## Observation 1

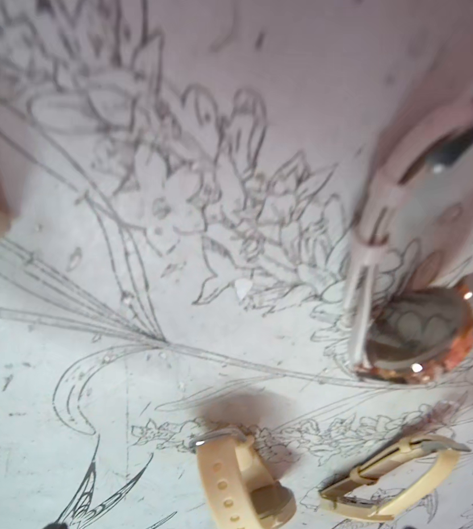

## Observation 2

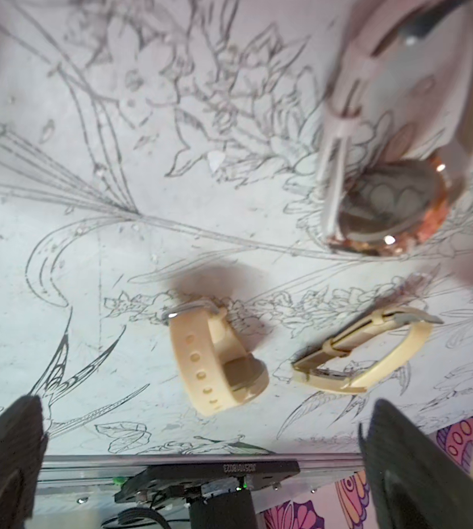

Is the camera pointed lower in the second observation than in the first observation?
yes
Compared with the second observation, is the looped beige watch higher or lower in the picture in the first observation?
lower
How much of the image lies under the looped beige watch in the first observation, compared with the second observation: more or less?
less
